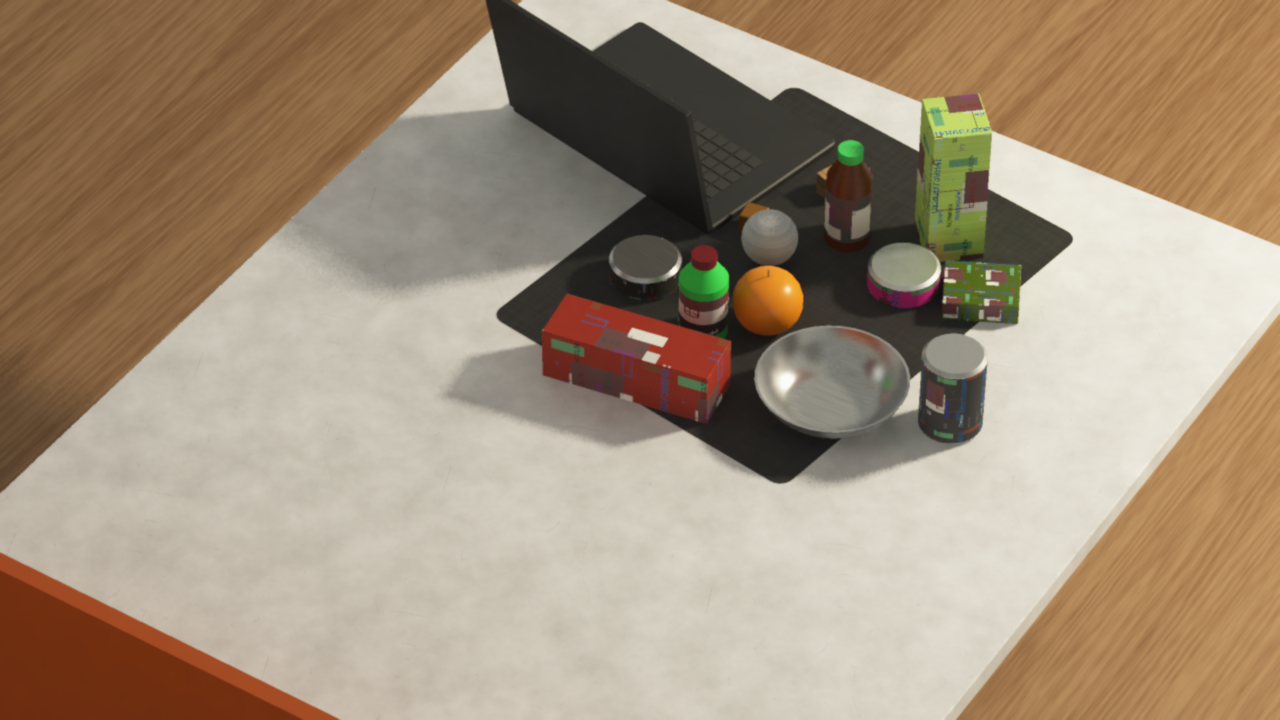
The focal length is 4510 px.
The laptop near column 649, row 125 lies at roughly 5.30 m from the camera.
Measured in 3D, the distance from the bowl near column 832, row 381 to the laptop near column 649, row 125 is 0.38 m.
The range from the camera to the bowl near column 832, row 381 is 5.19 m.
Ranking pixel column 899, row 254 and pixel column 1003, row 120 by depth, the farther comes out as pixel column 1003, row 120.
